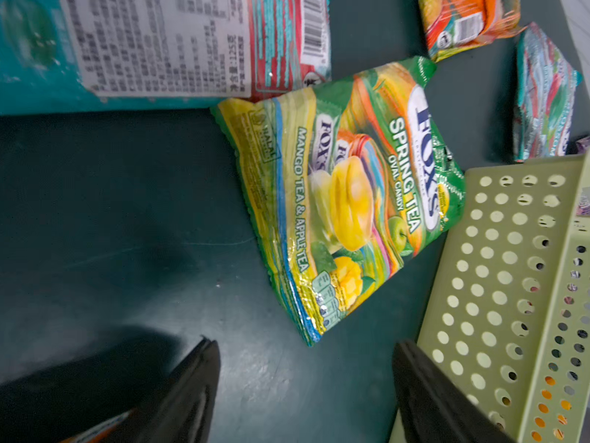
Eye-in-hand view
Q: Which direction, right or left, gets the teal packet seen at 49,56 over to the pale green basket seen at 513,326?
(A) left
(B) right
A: B
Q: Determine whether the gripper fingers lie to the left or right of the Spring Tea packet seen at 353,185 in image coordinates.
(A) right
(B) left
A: B
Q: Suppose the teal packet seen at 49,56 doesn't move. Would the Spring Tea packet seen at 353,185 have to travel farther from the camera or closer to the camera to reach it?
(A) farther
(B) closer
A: B
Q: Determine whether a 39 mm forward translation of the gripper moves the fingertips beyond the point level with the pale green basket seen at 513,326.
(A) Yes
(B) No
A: B
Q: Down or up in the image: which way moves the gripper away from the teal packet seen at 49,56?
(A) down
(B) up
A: A
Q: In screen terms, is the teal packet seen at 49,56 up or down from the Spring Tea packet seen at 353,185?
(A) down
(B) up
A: B
